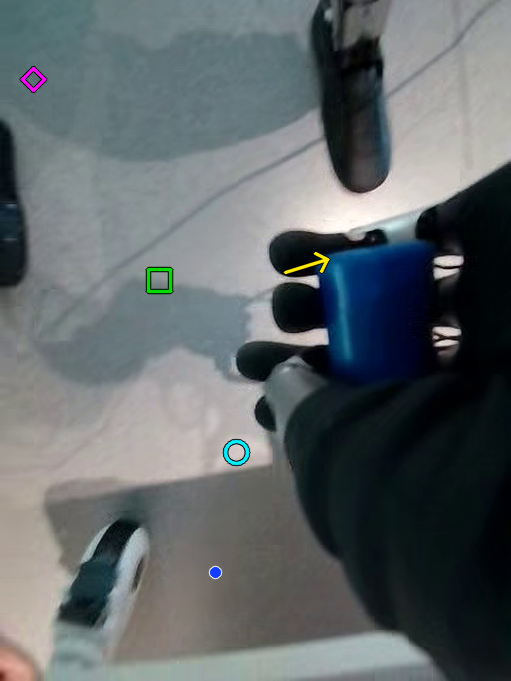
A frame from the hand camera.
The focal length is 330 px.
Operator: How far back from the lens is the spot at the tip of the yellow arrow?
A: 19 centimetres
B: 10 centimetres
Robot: B: 10 centimetres
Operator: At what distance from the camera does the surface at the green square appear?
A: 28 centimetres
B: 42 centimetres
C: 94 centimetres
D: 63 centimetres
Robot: B: 42 centimetres
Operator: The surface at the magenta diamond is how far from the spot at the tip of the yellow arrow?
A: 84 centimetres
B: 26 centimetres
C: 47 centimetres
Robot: C: 47 centimetres
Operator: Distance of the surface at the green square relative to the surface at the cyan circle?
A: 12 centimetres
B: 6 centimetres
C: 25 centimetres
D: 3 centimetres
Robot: C: 25 centimetres
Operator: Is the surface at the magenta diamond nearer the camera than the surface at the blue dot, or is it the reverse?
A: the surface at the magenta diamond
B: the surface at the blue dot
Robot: A: the surface at the magenta diamond
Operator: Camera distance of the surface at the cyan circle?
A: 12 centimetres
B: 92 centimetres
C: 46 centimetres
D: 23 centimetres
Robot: C: 46 centimetres
